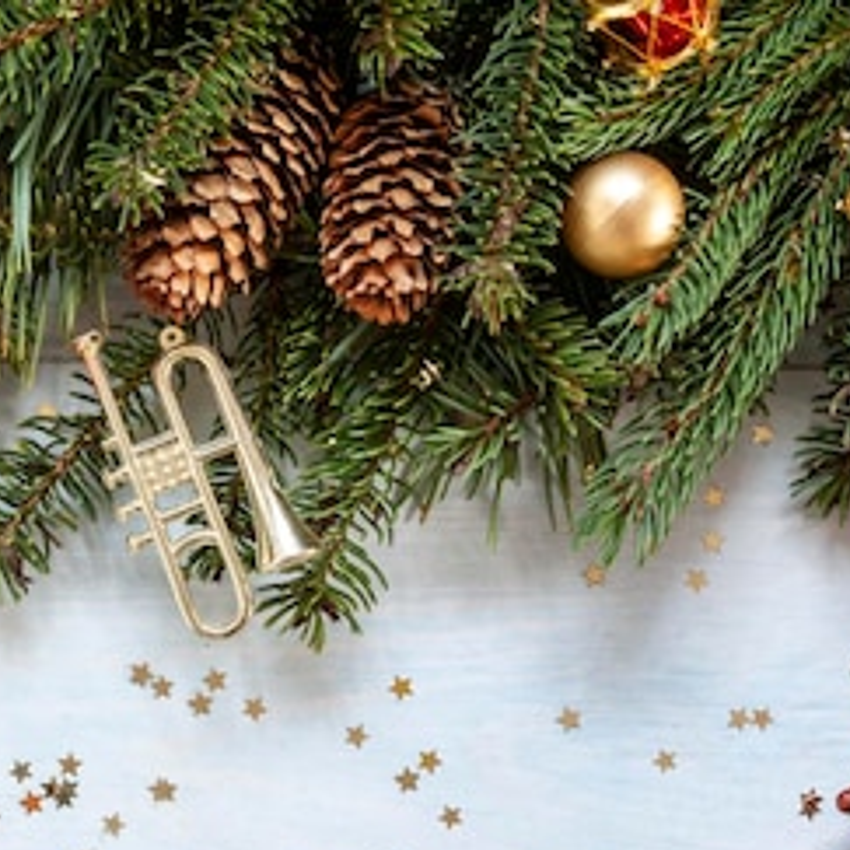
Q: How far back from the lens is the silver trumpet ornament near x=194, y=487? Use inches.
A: 37.9 inches
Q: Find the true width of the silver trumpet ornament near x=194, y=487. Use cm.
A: 4.4 centimeters
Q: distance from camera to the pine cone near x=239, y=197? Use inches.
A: 35.8 inches
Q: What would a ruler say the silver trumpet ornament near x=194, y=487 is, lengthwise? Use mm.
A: 89 millimeters
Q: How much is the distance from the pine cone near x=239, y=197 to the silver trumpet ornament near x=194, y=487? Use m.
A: 0.092 meters
